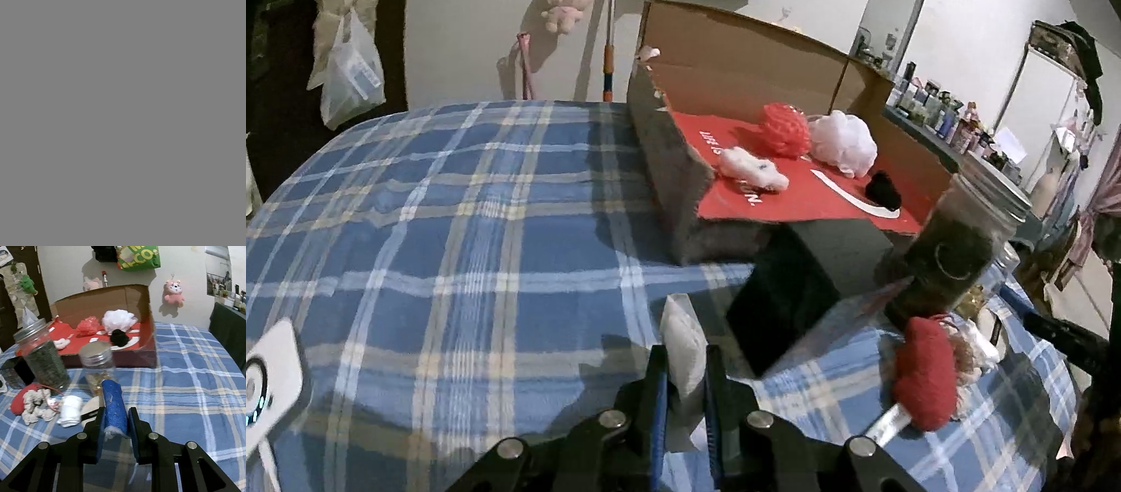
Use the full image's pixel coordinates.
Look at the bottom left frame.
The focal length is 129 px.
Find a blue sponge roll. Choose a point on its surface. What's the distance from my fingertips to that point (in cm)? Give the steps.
Where the fingertips would meet: at (117, 413), depth: about 12.9 cm
Blue sponge roll: at (113, 408), depth: about 11.3 cm
Ahead = object depth - fingertip depth = 11.3 - 12.9 = -1.6 cm
Right of the fingertips: about -0.3 cm
Down from the fingertips: about -1.0 cm
Straight-line distance = sqrt(ahead^2 + right^2 + down^2) = sqrt((-1.6)^2 + (-0.3)^2 + (-1.0)^2) = 1.9 cm
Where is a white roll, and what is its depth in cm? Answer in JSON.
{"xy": [71, 411], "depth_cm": 16.1}
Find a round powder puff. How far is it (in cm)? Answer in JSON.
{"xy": [91, 407], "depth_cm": 16.5}
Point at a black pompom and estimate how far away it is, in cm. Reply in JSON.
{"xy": [119, 338], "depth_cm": 29.2}
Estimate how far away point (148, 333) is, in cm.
29.6
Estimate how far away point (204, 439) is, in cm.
11.2
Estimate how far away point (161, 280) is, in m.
0.832
